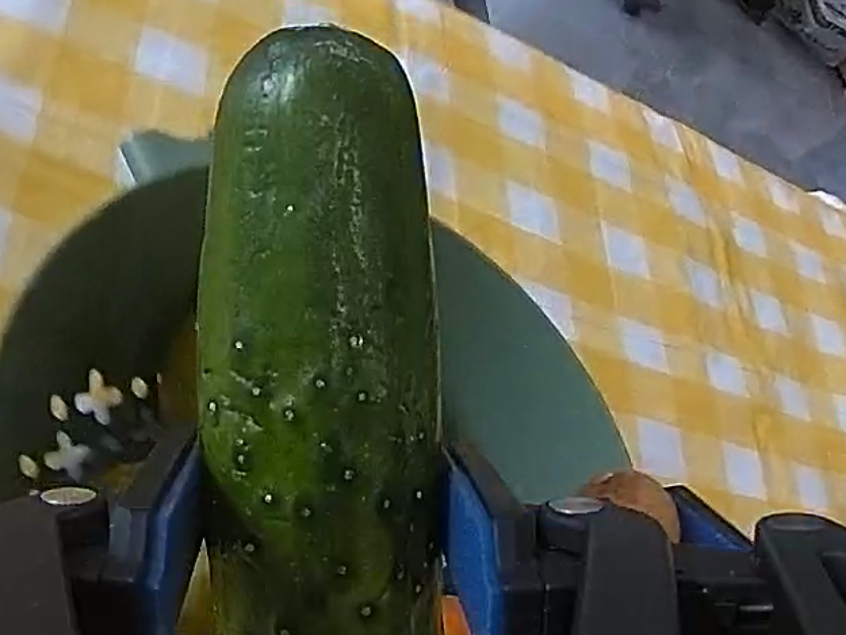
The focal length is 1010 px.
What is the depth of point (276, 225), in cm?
13.0
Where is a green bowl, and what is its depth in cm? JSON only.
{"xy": [106, 301], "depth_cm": 25.1}
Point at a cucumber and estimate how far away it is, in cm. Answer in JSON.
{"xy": [316, 259], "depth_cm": 12.9}
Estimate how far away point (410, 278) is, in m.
0.134
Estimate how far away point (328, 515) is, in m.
0.126
